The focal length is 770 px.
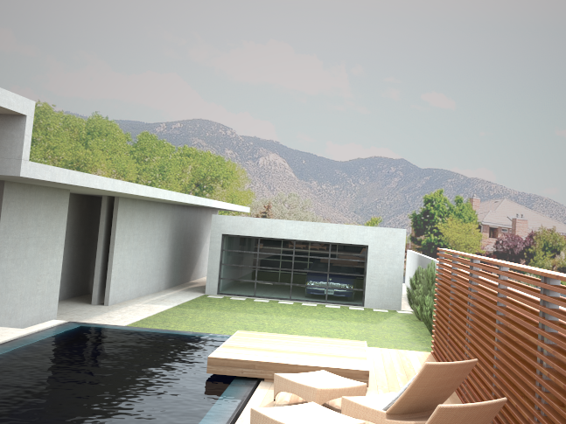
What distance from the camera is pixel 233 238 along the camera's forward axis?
27399 millimetres

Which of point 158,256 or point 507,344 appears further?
point 158,256

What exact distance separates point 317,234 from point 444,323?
51.3ft

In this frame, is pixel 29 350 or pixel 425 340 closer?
pixel 29 350

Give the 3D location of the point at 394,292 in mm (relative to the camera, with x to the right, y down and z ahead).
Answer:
(3823, 2754, 26696)

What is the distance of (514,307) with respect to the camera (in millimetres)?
6644

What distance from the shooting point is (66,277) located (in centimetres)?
2223

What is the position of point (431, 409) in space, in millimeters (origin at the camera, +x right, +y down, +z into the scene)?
(1442, 1906, 7590)

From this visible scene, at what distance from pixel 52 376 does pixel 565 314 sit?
6.17 meters

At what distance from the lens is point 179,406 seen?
324 inches

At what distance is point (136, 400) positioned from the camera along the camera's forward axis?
8.31m

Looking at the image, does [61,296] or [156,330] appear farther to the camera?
[61,296]

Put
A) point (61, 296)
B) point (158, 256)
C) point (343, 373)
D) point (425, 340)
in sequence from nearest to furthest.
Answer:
point (343, 373), point (425, 340), point (61, 296), point (158, 256)

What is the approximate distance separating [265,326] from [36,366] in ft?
34.0

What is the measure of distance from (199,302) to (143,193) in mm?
7051

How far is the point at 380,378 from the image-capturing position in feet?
34.3

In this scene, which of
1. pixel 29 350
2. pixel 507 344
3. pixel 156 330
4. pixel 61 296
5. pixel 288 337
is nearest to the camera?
pixel 507 344

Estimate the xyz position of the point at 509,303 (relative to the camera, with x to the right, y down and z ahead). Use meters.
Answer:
(2.01, 0.81, 6.87)

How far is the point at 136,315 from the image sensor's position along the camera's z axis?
1992 cm

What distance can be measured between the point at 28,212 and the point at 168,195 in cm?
554

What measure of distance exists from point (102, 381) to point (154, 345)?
8.81ft

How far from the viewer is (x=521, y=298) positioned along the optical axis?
641 centimetres

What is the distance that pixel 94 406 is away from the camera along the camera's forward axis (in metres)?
7.98
